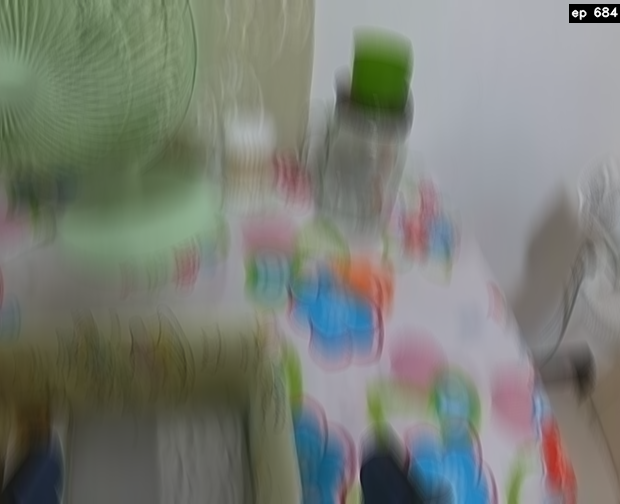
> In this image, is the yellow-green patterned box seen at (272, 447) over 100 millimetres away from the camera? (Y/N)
Y
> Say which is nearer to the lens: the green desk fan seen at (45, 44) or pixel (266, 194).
the green desk fan seen at (45, 44)
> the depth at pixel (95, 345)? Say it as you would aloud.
two hundred thirty-one millimetres
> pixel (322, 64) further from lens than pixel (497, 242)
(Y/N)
N
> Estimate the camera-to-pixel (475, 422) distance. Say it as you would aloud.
three hundred twenty-nine millimetres
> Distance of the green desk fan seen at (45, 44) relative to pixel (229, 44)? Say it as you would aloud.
two hundred seventy-three millimetres
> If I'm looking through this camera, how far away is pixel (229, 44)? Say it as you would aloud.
four hundred forty-nine millimetres
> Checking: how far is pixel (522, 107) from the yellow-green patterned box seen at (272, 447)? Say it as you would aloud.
five hundred eighty-two millimetres
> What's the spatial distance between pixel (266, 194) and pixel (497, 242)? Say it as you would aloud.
four hundred sixty-three millimetres
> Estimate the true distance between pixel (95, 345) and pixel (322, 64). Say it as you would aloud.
three hundred ninety-seven millimetres
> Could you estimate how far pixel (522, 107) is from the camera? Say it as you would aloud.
five hundred seventy-five millimetres
